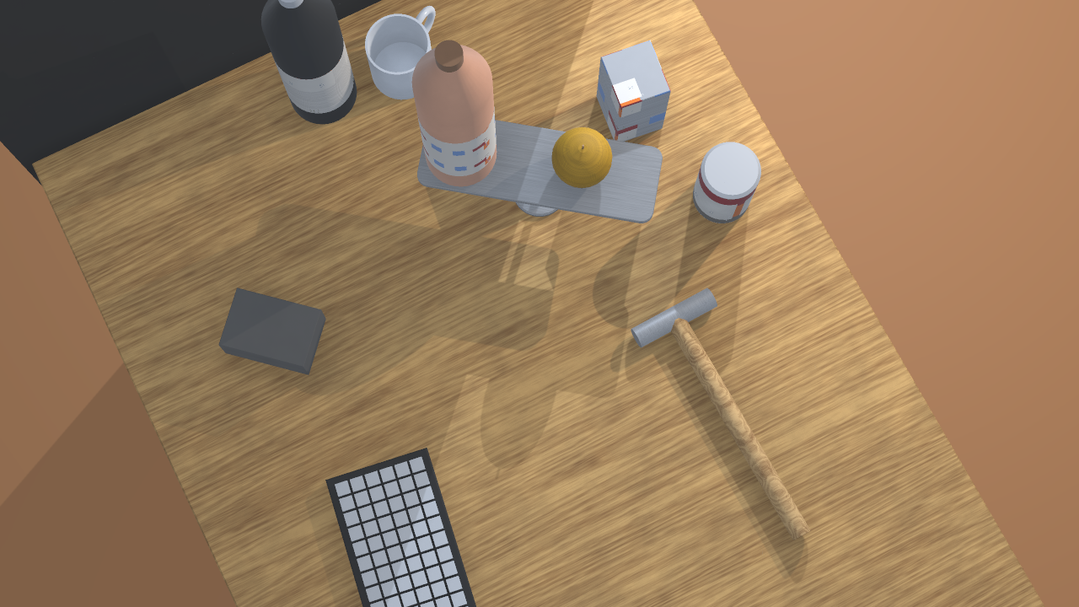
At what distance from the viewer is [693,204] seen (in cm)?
208.2

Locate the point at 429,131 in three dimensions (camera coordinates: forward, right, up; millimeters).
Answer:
(1819, -124, 193)

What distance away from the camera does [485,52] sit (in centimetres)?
213.1

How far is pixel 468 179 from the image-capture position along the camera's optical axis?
1953 millimetres

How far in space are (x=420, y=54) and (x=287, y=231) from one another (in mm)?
294

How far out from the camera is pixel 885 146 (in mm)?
3025

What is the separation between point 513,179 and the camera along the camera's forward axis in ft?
6.495

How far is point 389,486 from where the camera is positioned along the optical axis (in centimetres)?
197.4

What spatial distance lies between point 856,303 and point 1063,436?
1.027 m

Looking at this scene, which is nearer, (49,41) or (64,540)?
(49,41)

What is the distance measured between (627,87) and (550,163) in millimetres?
133

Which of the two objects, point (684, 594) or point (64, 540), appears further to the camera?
point (64, 540)

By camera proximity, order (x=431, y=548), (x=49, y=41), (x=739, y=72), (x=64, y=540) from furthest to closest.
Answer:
(x=739, y=72) → (x=64, y=540) → (x=431, y=548) → (x=49, y=41)

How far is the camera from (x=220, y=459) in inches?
78.64

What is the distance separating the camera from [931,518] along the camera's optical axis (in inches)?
78.16

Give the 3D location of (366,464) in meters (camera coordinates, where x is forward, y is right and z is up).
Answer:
(1.997, -0.214, -0.200)

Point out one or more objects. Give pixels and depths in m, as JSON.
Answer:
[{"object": "box", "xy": [632, 91], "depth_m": 1.976}, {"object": "bottle", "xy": [456, 113], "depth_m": 1.746}]

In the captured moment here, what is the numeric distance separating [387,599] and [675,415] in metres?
0.420
